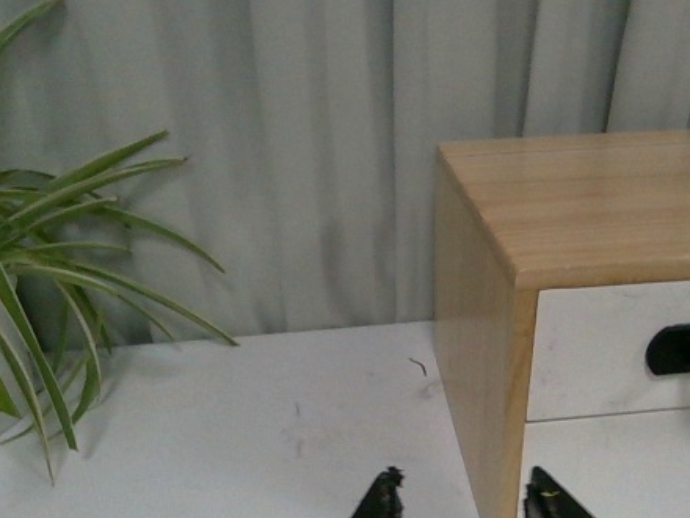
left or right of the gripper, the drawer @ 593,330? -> right
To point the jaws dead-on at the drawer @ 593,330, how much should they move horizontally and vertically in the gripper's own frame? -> 9.4 centimeters right, 8.4 centimeters down.
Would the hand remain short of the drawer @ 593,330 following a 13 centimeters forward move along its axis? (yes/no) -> Yes.
